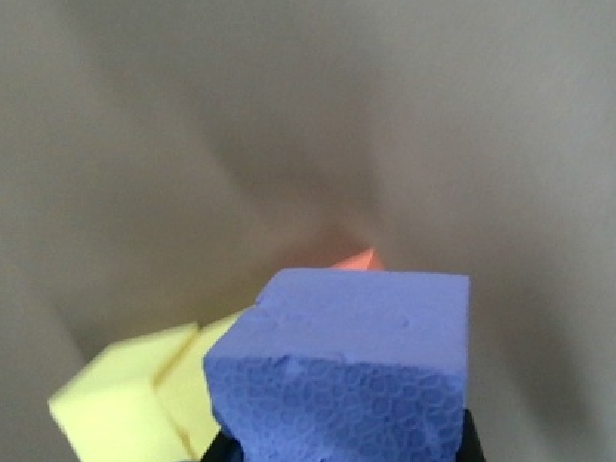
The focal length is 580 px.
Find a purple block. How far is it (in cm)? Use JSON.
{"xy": [335, 379], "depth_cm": 12.3}
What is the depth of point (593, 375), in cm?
32.3
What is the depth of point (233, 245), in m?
0.32
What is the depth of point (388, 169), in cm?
29.7
